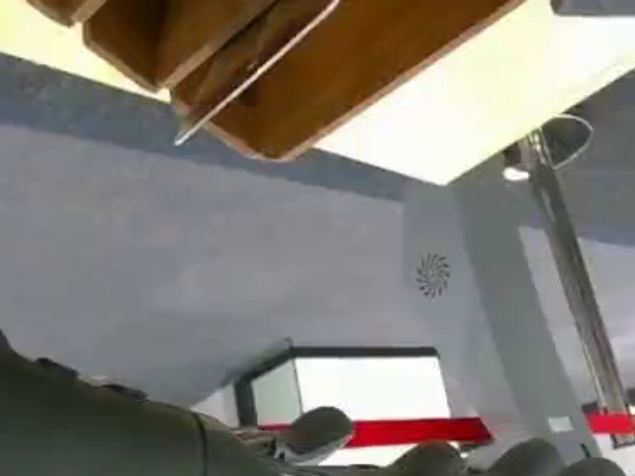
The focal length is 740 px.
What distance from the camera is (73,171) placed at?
1.895 meters

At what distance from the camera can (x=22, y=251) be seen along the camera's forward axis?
2233 millimetres

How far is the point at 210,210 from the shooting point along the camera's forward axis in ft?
7.142

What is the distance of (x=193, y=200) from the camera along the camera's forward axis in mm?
2110

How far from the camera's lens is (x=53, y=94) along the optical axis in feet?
5.330

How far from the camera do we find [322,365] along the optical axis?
11.924ft

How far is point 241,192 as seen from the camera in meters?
2.108

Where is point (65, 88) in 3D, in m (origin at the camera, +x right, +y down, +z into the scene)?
(-0.507, -0.303, 1.614)

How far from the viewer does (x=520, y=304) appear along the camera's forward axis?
1398 mm

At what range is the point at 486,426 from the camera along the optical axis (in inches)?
51.60
